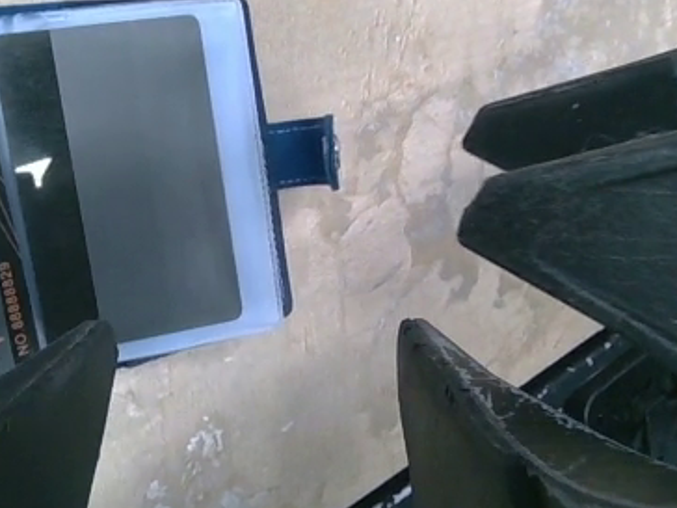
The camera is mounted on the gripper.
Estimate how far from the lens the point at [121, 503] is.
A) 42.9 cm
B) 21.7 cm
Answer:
B
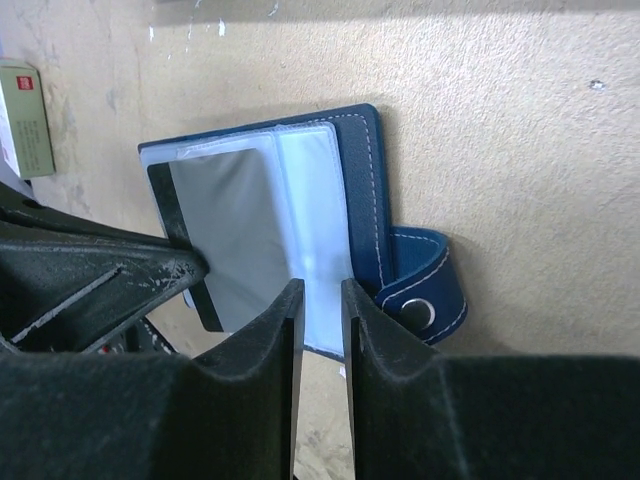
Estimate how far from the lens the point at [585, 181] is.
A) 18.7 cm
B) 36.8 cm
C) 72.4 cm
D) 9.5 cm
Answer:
D
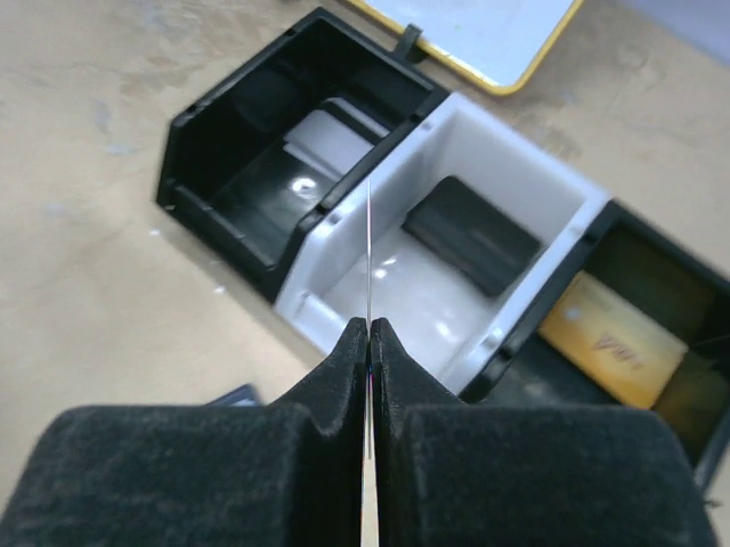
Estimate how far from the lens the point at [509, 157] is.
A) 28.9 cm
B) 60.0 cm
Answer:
A
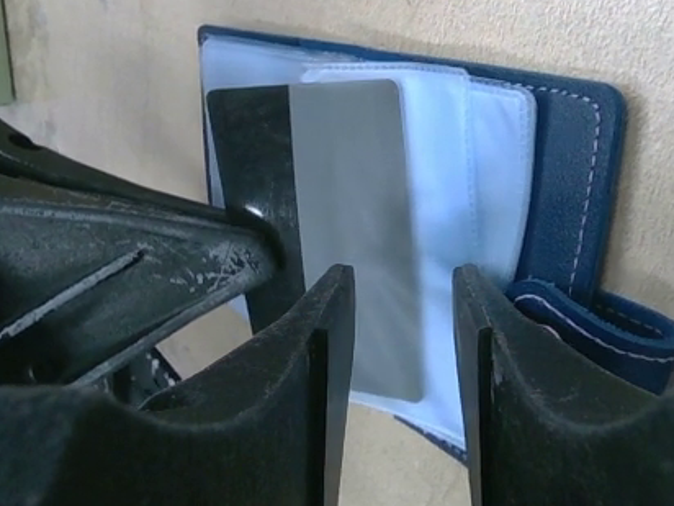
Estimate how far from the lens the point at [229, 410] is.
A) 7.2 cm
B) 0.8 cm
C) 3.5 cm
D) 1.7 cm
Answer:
A
